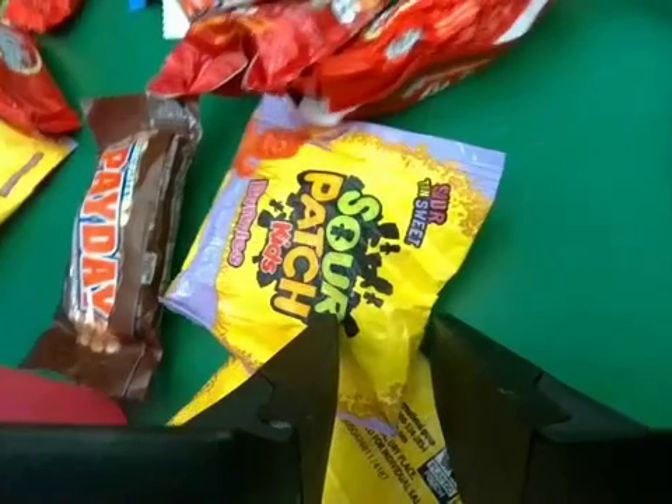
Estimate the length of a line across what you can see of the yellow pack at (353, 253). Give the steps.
True size ≈ 6.4 cm
Edge pixels: (218, 194), (439, 291)
Apparent size = √((439 - 218)² + (291 - 194)²) = 241 px
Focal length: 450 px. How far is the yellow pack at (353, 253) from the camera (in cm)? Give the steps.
Depth = focal length × true size / apparent size = 450 × 6.4 / 241 = 12.0 cm
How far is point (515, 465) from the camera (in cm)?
6.2
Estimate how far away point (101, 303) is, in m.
0.136
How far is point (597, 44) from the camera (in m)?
0.121
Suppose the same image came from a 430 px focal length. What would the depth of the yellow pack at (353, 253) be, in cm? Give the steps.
Depth = focal length × true size / apparent size = 430 × 6.4 / 241 = 11.4 cm
